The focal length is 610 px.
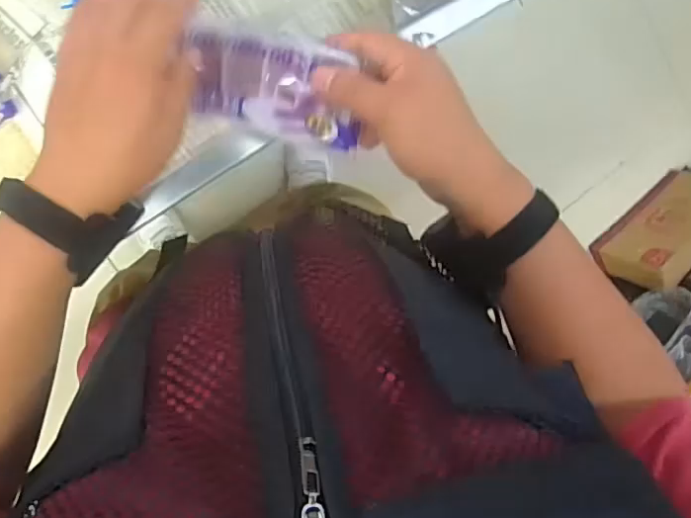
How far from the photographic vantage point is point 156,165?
1.087ft

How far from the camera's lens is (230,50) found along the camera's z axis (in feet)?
1.264

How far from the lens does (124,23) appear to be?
11.94 inches

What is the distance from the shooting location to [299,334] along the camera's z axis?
0.267 meters

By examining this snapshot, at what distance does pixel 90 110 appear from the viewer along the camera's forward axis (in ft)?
0.988

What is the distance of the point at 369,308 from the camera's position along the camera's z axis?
0.290 meters

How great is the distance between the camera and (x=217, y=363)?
0.861ft

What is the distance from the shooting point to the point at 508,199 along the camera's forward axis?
35.7 cm
